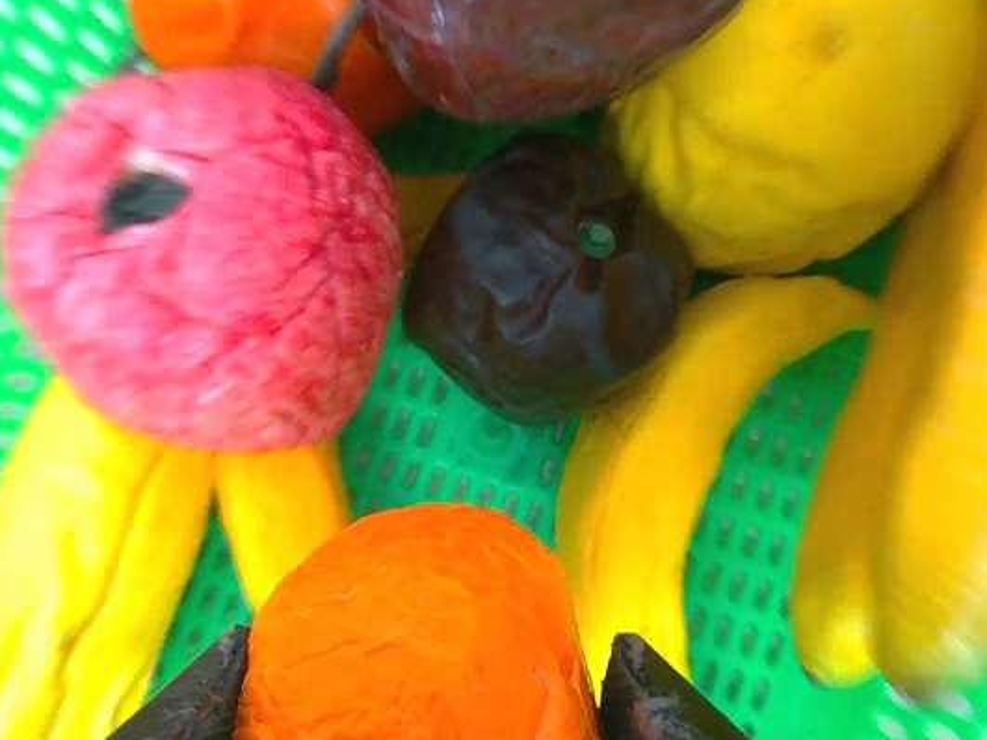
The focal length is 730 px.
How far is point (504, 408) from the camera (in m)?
0.156
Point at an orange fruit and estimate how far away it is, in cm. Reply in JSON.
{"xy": [417, 735], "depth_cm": 6.8}
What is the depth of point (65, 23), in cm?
14.3
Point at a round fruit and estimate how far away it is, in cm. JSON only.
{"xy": [796, 129], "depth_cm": 13.0}
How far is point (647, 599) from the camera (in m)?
0.150
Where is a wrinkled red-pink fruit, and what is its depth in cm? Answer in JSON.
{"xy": [218, 324], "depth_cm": 10.4}
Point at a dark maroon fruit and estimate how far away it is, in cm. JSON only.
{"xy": [549, 277], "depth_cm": 13.4}
